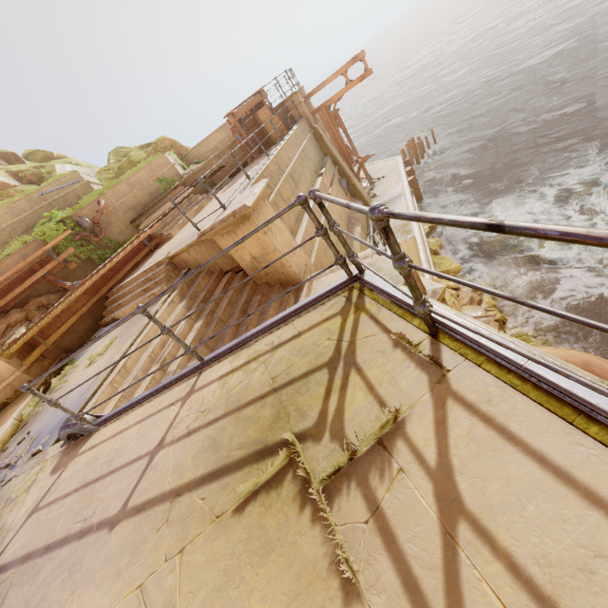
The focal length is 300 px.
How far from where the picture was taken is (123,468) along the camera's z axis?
122 inches

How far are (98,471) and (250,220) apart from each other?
5.03 m

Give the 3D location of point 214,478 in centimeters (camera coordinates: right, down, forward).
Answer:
(-68, 132, 231)

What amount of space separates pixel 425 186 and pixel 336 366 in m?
22.3

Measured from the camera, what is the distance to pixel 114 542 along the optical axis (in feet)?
7.93

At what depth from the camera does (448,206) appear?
17750mm

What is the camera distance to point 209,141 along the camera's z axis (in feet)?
62.5

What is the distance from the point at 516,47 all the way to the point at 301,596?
4729 cm

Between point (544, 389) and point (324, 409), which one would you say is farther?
point (324, 409)

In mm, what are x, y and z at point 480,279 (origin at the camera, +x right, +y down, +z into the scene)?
(6694, -920, 11547)

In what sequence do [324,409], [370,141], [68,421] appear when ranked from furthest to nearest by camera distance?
[370,141] → [68,421] → [324,409]

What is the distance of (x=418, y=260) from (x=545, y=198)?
7791 mm

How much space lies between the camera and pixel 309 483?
184 cm

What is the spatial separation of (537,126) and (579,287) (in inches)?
588

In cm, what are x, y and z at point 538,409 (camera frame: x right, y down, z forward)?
(112, 50, 145)

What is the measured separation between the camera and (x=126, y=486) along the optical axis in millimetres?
2848

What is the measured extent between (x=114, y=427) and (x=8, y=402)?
6731 millimetres

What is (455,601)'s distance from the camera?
3.81ft

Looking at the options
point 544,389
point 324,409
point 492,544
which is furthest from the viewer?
point 324,409

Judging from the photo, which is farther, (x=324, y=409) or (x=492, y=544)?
(x=324, y=409)

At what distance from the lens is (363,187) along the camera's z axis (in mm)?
19125

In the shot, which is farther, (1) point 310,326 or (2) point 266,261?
(2) point 266,261

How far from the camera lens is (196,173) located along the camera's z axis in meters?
14.0
